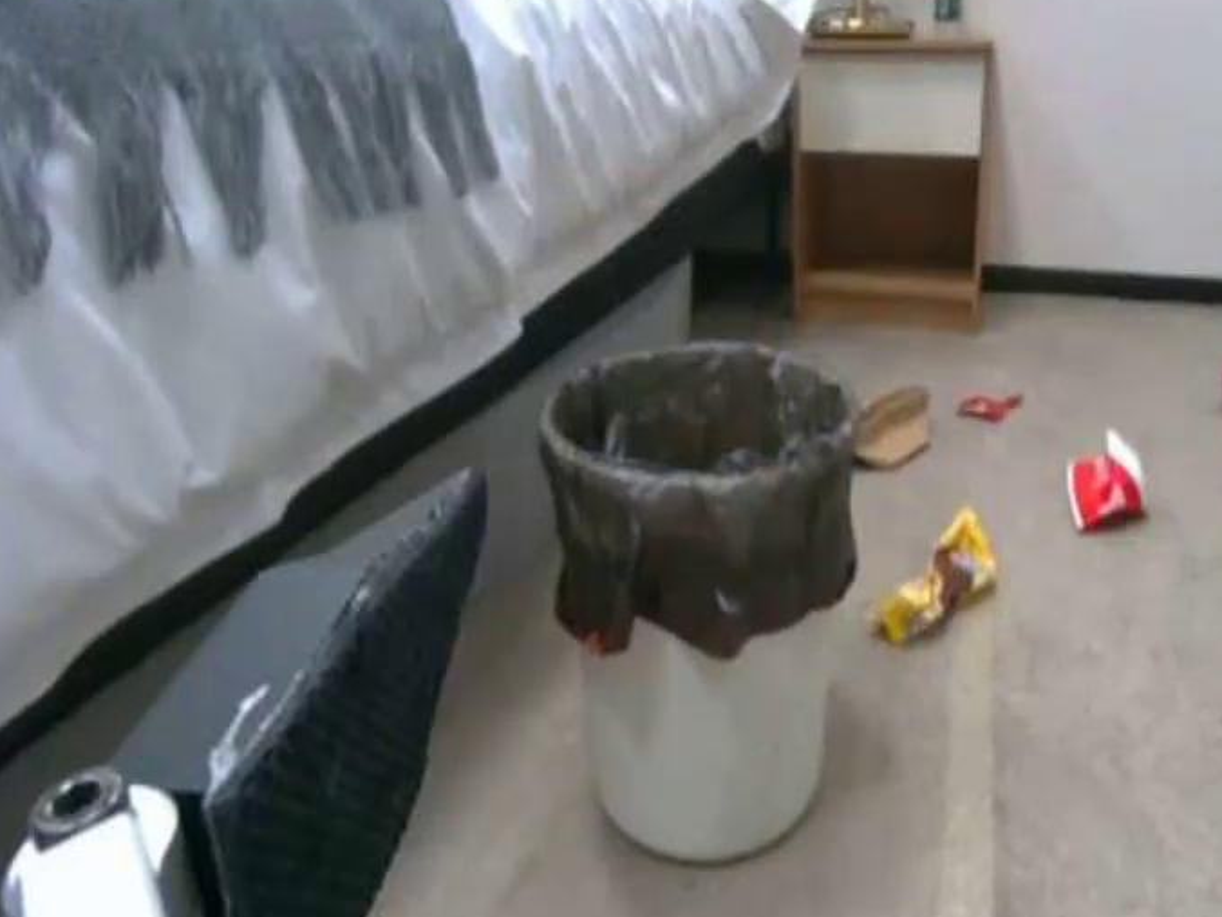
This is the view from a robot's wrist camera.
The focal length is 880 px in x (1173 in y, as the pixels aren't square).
40 centimeters wide hole, the trash can pass or not
Write 1 for yes and 0 for no.
Answer:
1
distance camera the black bag
No need to be exact.
Answer:
78 centimeters.
What's the depth of the trash can in this frame? No need to be exact.
Answer:
61 centimeters.
how far away is the black bag at pixel [639, 433] from the trash can at pixel [698, 686]
No need to be exact.
Answer:
22 centimeters.
